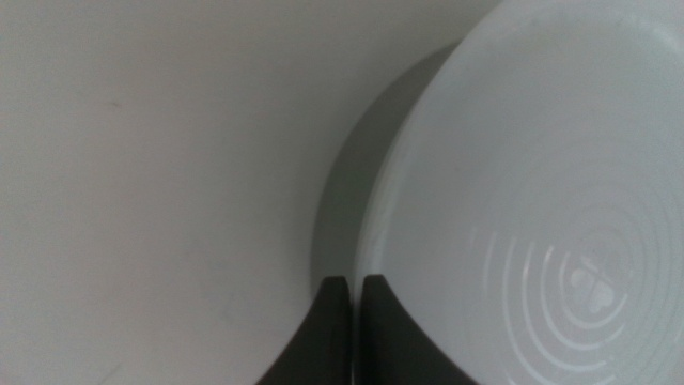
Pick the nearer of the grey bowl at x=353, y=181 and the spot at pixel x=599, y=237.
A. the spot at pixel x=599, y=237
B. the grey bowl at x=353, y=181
A.
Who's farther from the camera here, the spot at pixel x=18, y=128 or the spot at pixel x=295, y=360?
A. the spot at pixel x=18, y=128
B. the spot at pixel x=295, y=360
A.
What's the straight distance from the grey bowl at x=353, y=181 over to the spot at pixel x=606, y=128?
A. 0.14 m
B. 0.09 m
B.
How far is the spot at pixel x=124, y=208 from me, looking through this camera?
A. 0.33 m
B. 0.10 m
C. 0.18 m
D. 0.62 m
C.
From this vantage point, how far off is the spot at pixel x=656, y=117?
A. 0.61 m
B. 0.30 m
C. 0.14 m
C.
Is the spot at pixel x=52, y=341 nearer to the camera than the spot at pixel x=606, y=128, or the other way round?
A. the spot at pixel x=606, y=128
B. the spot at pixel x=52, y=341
A.
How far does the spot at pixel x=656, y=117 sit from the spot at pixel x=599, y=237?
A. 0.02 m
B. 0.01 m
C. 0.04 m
C.
